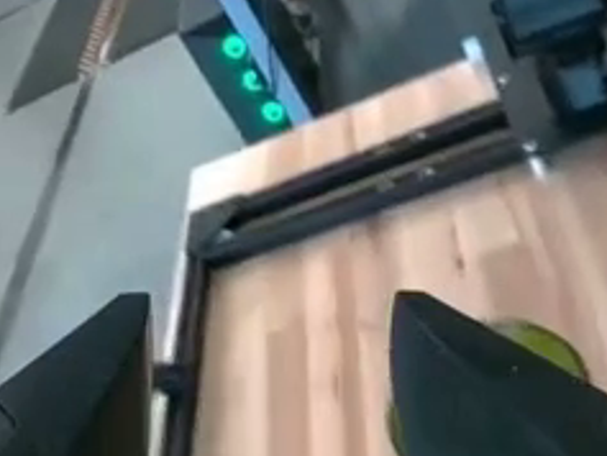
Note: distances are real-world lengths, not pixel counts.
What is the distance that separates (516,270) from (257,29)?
1323mm

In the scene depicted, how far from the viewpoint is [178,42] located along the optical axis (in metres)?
3.63

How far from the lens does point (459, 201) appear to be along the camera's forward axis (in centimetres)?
72.5

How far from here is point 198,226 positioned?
2.738ft

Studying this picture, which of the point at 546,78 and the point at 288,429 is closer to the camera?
the point at 288,429

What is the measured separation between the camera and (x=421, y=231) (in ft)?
2.36

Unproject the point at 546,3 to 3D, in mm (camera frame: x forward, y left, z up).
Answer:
(611, -172, 161)

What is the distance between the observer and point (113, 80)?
363.9cm

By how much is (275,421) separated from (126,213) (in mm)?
2180

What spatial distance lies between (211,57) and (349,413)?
1875 mm

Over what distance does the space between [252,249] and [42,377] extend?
2.343ft

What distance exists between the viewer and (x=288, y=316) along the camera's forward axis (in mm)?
717

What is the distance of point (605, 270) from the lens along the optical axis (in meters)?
0.61

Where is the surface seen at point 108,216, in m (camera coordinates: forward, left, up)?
(2.771, 0.666, 0.039)

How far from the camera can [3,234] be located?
3.03 m

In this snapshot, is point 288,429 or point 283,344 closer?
point 288,429

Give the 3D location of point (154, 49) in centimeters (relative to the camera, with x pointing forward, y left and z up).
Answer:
(366.6, 67.6, 80.4)

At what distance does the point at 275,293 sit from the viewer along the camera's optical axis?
29.23 inches

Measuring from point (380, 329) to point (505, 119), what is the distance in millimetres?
230

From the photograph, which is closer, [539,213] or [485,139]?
[539,213]

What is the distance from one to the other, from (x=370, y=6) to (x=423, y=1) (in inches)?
8.03
